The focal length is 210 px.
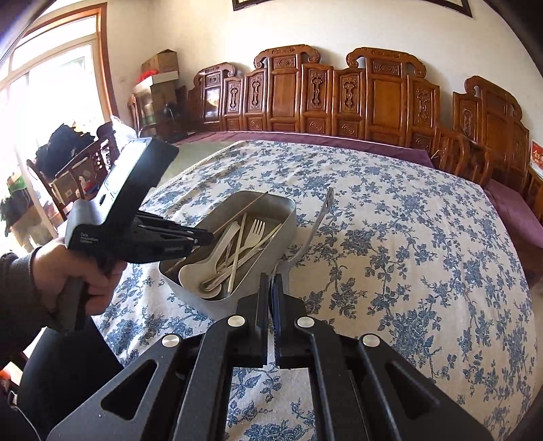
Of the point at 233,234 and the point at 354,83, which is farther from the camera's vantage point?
the point at 354,83

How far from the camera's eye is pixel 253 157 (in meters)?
0.665

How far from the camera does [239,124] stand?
5.049ft

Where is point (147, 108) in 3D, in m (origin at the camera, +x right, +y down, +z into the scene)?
(-1.184, -1.160, 1.512)

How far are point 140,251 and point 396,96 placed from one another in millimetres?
1409

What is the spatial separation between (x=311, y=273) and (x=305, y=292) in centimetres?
3.3

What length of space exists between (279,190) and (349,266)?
0.247m

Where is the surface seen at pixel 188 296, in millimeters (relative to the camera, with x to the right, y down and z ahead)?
(-95, 79, 222)

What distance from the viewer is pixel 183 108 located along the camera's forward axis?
68.24 inches

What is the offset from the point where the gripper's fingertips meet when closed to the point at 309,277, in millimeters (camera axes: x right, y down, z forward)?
(51, 29, 147)

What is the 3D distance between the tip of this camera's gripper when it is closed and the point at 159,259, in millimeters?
101

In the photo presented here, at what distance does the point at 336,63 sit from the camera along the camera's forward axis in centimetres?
101.2

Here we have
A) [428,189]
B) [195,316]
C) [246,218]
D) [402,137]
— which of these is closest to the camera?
[195,316]

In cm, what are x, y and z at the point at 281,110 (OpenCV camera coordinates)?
(7.8, -84.7, 132.8)

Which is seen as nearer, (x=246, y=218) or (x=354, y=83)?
(x=246, y=218)

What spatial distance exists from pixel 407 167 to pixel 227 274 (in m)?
0.605

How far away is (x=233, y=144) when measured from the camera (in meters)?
0.802

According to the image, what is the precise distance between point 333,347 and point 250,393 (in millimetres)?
167

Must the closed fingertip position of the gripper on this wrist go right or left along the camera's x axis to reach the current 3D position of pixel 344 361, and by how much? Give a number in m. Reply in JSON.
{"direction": "right", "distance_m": 0.023}

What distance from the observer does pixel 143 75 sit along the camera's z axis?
4.599 ft

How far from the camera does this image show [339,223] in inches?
14.05

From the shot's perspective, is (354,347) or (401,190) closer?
(354,347)

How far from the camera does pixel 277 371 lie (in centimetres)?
18.1

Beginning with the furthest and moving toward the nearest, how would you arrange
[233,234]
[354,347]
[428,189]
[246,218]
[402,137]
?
[402,137] > [428,189] > [246,218] > [233,234] > [354,347]

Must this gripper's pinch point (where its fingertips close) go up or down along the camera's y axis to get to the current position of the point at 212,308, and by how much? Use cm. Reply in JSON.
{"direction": "down", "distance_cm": 5.0}

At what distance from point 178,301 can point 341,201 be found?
34.7cm

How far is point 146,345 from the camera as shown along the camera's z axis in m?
0.203
